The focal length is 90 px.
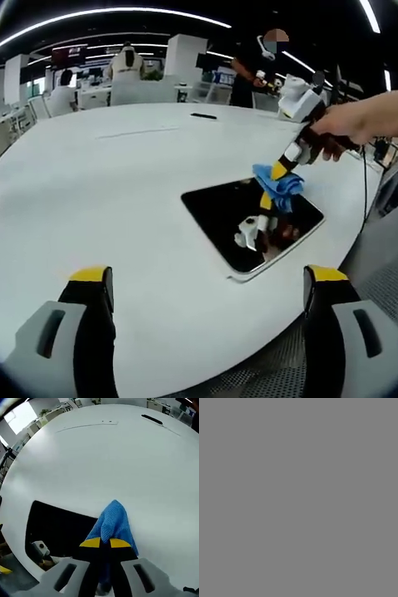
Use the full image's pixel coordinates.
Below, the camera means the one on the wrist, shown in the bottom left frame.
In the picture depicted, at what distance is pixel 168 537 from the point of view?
11.1 cm

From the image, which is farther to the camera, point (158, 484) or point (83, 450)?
point (83, 450)

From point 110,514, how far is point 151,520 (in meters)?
0.080

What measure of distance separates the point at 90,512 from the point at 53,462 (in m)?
0.181

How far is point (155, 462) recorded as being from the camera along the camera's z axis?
6.36 inches

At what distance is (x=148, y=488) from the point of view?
0.145m

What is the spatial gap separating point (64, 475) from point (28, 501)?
5.25 inches

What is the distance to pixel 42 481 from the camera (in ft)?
0.630

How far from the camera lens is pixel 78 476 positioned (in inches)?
6.91

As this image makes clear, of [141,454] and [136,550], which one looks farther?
[141,454]

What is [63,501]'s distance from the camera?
161 mm

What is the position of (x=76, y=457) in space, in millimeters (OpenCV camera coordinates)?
(-56, -100, 196)

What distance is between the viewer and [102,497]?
6.01 inches

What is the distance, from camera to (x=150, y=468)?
0.519ft

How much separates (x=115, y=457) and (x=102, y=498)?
10.0 centimetres

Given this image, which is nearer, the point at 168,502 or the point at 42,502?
the point at 168,502

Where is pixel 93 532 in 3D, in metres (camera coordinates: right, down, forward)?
(-0.007, 0.047, 0.109)
